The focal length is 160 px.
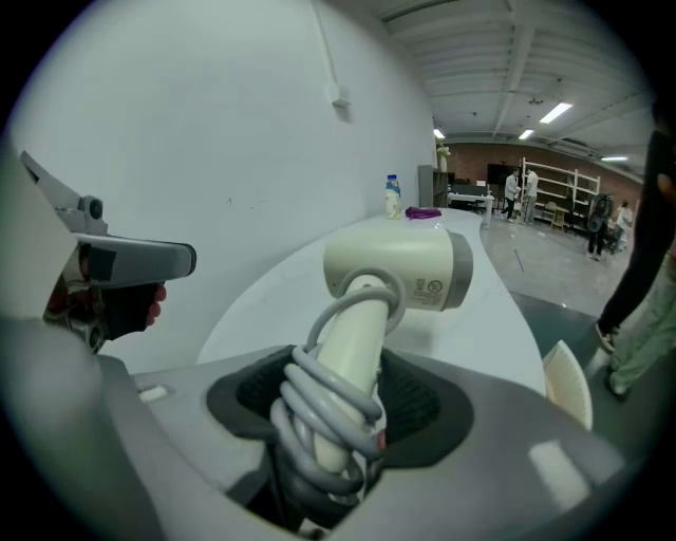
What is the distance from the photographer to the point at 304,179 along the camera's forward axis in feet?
1.68

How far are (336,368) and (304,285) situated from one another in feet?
0.91

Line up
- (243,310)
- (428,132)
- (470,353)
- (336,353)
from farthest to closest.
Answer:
(428,132) > (243,310) > (470,353) > (336,353)

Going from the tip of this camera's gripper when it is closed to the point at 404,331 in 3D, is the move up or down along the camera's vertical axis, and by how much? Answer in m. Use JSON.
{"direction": "down", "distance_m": 0.032}

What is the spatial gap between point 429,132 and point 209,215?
2287 mm

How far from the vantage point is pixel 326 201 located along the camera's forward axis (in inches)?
23.89

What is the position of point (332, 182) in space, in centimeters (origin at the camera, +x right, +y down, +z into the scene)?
(-3.1, -35.7, 60.2)

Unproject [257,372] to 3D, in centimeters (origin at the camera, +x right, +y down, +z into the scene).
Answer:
(-4.2, 5.2, 6.7)

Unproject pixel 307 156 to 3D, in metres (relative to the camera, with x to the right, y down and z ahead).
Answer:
(-0.114, -0.403, 0.494)

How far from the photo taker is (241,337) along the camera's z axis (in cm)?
23.4

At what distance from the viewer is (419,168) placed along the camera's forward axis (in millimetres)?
1238

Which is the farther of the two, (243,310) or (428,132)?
(428,132)

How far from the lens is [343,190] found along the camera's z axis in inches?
26.02

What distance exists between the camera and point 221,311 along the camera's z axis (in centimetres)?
40.0

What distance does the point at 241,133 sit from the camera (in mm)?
322

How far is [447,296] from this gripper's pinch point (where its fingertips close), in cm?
9.8

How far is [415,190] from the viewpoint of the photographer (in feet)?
4.21

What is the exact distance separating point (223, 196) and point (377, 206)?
2.518 feet

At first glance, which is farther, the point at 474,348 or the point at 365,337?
the point at 474,348

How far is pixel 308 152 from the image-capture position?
1.613 feet

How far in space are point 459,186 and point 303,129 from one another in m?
4.25

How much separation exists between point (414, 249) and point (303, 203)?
51.3 centimetres

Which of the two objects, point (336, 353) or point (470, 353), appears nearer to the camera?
point (336, 353)

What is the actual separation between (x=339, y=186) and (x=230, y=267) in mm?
524

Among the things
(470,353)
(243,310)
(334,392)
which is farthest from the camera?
(243,310)

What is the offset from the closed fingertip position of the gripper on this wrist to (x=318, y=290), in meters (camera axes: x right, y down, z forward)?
(-0.037, -0.011, 0.215)

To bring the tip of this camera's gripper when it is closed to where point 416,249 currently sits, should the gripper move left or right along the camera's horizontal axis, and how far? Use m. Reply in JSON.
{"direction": "right", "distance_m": 0.063}
